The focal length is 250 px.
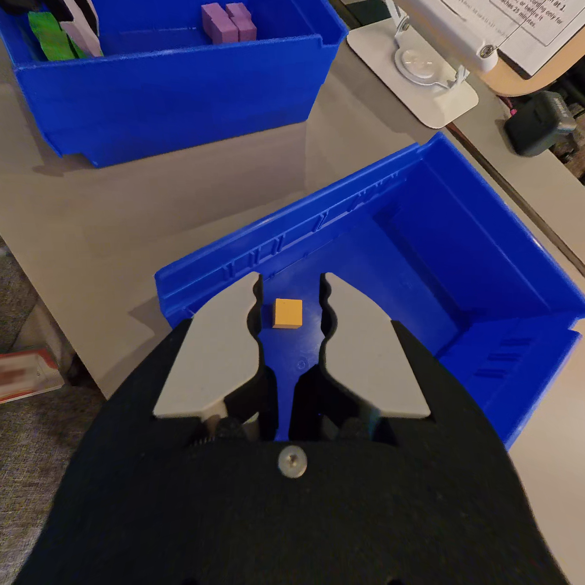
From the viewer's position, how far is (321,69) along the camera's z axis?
27.1cm

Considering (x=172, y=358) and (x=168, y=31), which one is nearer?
(x=172, y=358)

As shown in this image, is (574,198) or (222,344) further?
(574,198)

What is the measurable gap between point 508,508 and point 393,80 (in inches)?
21.34

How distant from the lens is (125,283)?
0.757 ft

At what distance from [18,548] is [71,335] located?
0.773 feet

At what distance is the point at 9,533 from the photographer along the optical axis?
243 mm

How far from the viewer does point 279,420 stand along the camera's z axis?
0.225 meters

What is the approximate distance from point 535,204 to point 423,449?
1.738ft

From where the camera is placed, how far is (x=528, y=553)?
0.137 ft

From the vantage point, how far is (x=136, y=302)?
0.749 ft

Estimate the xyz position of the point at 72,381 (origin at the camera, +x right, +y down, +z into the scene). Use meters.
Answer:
(-0.297, 0.120, 0.331)

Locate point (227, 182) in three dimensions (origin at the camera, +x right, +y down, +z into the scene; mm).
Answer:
(-76, -127, 285)

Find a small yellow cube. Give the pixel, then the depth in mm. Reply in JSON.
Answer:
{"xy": [287, 313], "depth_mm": 229}

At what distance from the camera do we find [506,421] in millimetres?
169

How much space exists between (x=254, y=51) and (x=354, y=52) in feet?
0.973

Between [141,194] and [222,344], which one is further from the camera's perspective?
[141,194]

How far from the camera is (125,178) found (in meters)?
0.259
